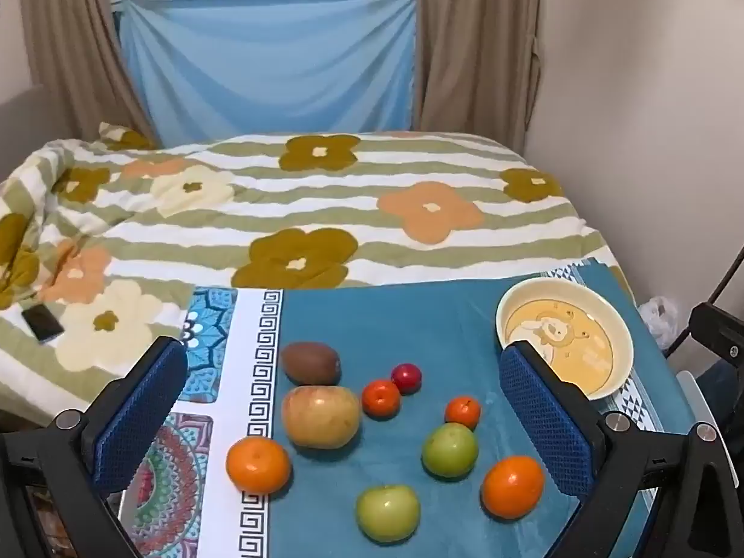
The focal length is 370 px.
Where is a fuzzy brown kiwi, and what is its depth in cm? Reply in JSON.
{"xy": [310, 362], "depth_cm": 37.0}
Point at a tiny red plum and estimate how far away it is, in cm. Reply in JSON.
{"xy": [407, 378], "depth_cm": 36.5}
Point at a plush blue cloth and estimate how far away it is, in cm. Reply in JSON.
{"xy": [407, 336], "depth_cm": 43.9}
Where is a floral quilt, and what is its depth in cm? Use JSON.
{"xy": [287, 203], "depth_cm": 102.7}
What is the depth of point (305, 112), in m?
1.521
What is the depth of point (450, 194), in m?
1.049
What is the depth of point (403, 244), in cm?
86.8
